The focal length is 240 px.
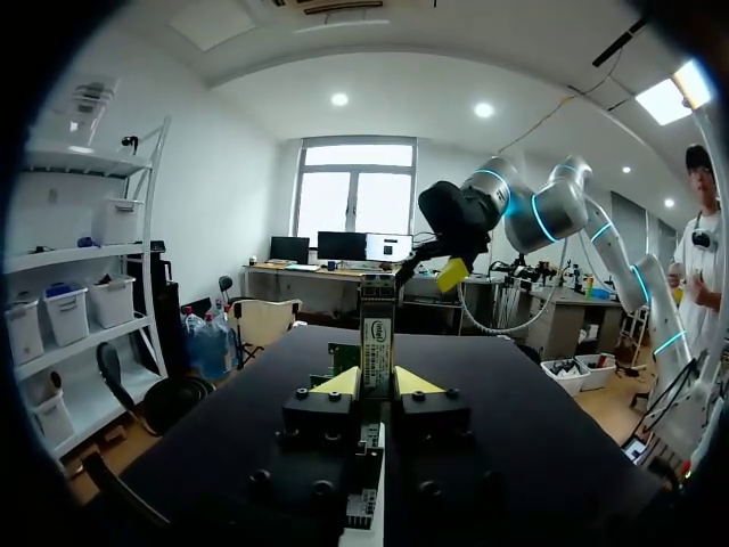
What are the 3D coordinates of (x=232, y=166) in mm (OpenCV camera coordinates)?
(-1629, -1277, 2170)

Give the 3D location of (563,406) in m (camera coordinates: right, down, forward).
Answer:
(0.356, 0.242, 0.300)

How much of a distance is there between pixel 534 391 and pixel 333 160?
351.5 cm

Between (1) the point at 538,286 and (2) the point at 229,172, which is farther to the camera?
(2) the point at 229,172

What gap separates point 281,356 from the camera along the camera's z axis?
1.663ft

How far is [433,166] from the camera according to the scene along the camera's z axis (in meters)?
2.902

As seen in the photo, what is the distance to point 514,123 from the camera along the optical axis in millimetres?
1909

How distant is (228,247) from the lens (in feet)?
7.716

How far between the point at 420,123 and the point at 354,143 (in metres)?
1.011

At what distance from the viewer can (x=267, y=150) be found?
2752mm

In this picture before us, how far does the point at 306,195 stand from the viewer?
326.9 centimetres

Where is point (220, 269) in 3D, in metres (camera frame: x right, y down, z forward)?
(-1.713, -0.102, 2.250)

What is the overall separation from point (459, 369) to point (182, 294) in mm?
2326

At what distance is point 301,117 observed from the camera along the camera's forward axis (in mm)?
2373

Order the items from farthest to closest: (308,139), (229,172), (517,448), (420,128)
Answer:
(308,139), (420,128), (229,172), (517,448)

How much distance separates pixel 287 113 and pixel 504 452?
10.584 ft

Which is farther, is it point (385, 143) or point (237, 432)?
point (385, 143)

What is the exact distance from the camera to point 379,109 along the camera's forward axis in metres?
2.195

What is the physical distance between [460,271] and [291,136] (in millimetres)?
3612

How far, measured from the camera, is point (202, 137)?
1.573m

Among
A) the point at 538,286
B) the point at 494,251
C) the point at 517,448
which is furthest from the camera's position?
the point at 494,251

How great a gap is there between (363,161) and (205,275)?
2.501 meters

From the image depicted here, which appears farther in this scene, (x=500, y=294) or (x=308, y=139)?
(x=308, y=139)
